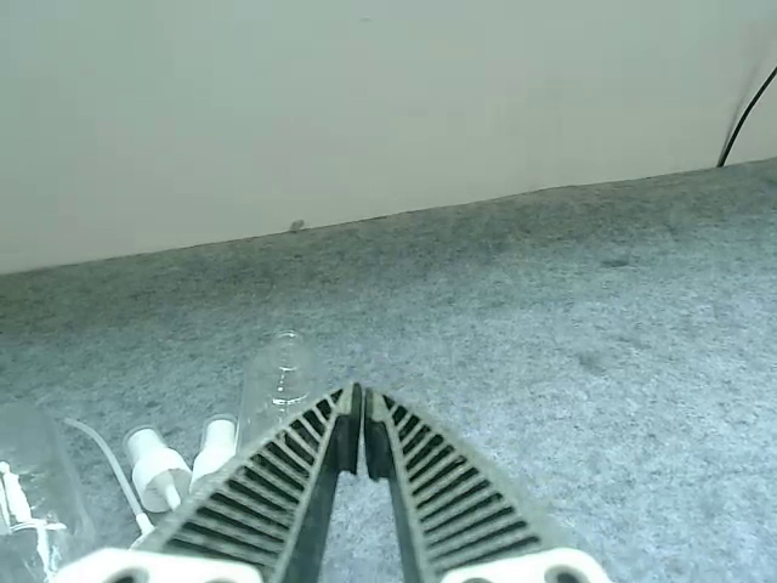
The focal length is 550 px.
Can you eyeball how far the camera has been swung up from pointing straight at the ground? 56°
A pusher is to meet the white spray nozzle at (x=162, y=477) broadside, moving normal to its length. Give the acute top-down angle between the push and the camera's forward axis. 46°
